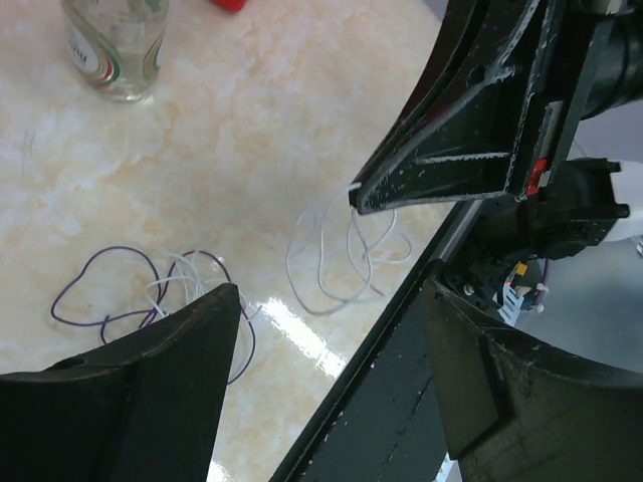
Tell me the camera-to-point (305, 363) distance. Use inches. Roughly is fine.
~14 inches.
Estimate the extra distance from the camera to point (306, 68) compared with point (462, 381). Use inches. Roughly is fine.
~13 inches.
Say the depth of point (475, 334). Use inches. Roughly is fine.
~4 inches.
